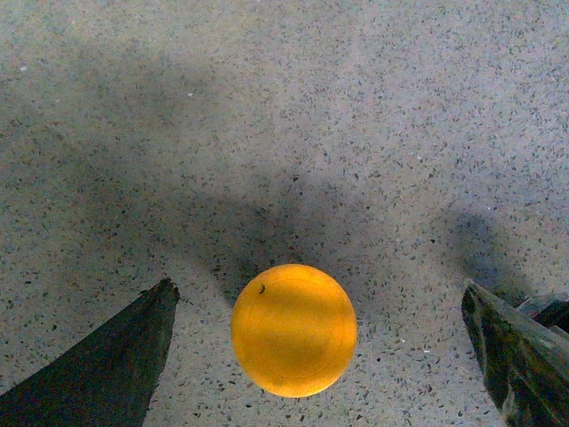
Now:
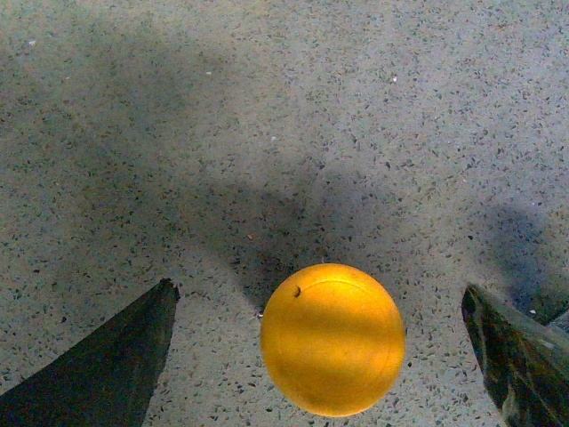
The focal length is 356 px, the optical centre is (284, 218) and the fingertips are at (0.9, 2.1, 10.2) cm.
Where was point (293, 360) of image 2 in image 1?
[259, 349]
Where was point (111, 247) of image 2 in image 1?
[99, 258]
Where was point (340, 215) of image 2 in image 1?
[312, 223]
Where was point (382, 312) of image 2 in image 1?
[336, 304]
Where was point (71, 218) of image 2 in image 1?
[61, 231]
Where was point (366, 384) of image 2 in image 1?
[323, 366]
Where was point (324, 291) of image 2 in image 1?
[286, 288]
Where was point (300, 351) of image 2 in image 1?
[265, 341]
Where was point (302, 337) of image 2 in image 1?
[267, 328]
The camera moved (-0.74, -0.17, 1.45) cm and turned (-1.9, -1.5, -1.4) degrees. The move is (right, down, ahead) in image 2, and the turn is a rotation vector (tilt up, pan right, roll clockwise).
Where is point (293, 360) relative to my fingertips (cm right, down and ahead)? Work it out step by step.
Same point in image 1: (259, 349)
Lens distortion: small
With the camera's turn undone = (259, 349) rotated by (1.9, 1.5, 1.4) degrees = (266, 335)
Disparity in x = 266 - 293 = -27 px
Pixels from centre = 266 - 284 = -18 px
Depth = (focal length · move right - pixels from centre · move ahead) / disparity = (356 · (-0.74) - (-18) · 1.45) / (-27) = (-263.44 - (-26.1)) / (-27) = -237.34 / (-27) = 8.8 cm
Right of the camera = (x - centre x) · depth / focal length = (293 - 284) · 8.8 / 356 = 0.2 cm
Down from the camera = (y - centre y) · depth / focal length = (360 - 218) · 8.8 / 356 = 3.5 cm
Offset = (right, down, depth) - fingertips = (0.2, 3.5, 8.8) - (0.9, 2.1, 10.2) = (-0.7, 1.4, -1.4) cm
Between the fingers? yes
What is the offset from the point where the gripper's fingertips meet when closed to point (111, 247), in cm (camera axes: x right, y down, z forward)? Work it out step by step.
Same point in image 1: (99, 258)
Lens distortion: small
With the camera's turn undone = (99, 258) rotated by (1.9, 1.5, 1.4) degrees = (110, 241)
Disparity in y = 241 - 247 = -6 px, too small to triangulate
Estimated depth ≈ 17.2 cm
Right of the camera = (x - centre x) · depth / focal length = (111 - 284) · 17.2 / 356 = -8.4 cm
Down from the camera = (y - centre y) · depth / focal length = (247 - 218) · 17.2 / 356 = 1.4 cm
Offset = (right, down, depth) - fingertips = (-8.4, 1.4, 17.2) - (0.9, 2.1, 10.2) = (-9.3, -0.7, 7.0) cm
Between the fingers? no
